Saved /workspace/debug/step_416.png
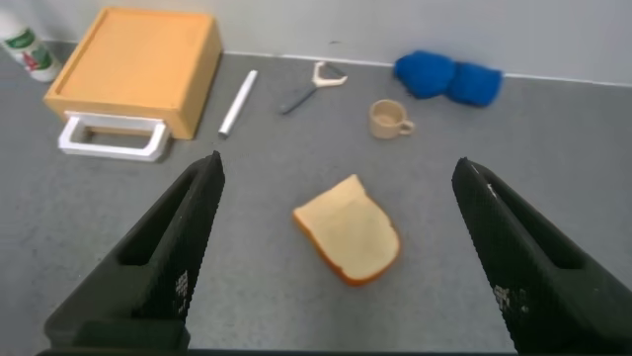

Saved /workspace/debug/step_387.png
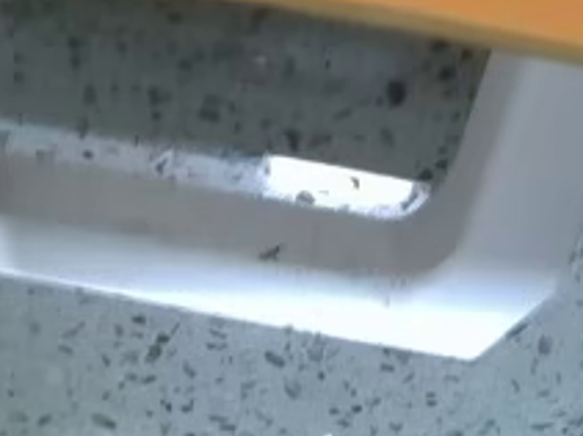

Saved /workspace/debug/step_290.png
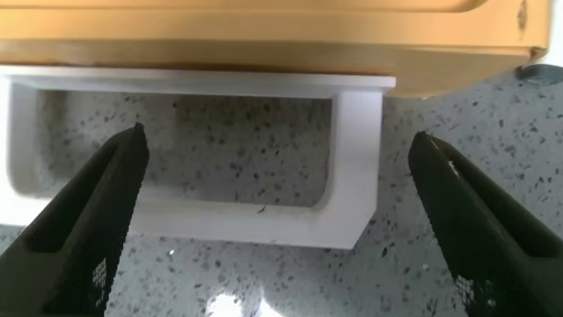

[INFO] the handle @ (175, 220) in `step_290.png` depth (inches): 4.8
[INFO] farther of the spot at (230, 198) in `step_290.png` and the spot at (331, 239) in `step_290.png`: spot at (230, 198) in `step_290.png`
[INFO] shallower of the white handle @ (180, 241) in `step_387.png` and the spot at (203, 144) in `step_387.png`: white handle @ (180, 241) in `step_387.png`
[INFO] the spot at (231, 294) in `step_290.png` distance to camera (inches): 6.5
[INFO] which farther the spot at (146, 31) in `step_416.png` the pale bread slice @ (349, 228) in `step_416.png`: spot at (146, 31) in `step_416.png`
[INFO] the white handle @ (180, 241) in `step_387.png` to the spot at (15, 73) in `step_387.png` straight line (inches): 1.8
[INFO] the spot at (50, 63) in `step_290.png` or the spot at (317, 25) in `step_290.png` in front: spot at (317, 25) in `step_290.png`
